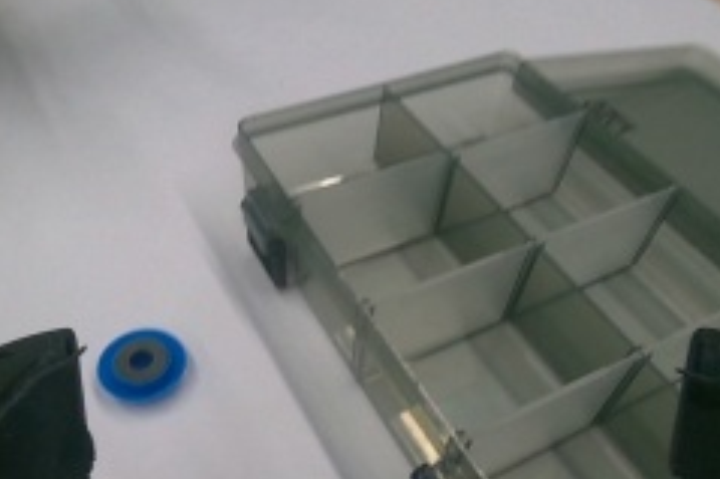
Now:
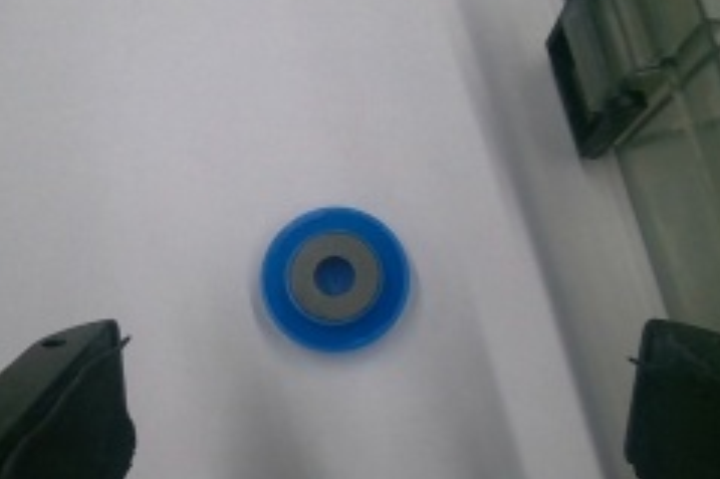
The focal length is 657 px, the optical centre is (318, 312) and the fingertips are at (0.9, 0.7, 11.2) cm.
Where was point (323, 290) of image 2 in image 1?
[135, 368]
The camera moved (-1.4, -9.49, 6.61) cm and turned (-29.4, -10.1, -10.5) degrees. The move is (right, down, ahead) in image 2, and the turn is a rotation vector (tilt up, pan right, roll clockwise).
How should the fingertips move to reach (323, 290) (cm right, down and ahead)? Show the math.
Match in image 1: (135, 368)
Lens distortion: small
Corrected for the turn = (135, 368) rotated by (29.4, 10.1, 10.5) degrees = (270, -10)
Disparity in y = -10 - 290 = -300 px
Pixels from centre = -10 - 312 = -322 px
Depth = (focal length · move down - pixels from centre · move ahead) / disparity = (657 · (-9.49) - (-322) · 6.61) / (-300) = (-6234.93 - (-2128.42)) / (-300) = -4106.51 / (-300) = 13.7 cm
Right of the camera = (x - centre x) · depth / focal length = (323 - 318) · 13.7 / 657 = 0.1 cm
Down from the camera = (y - centre y) · depth / focal length = (290 - 312) · 13.7 / 657 = -0.5 cm
Offset = (right, down, depth) - fingertips = (0.1, -0.5, 13.7) - (0.9, 0.7, 11.2) = (-0.8, -1.2, 2.5) cm
Would the fingertips close on that exact spot? no
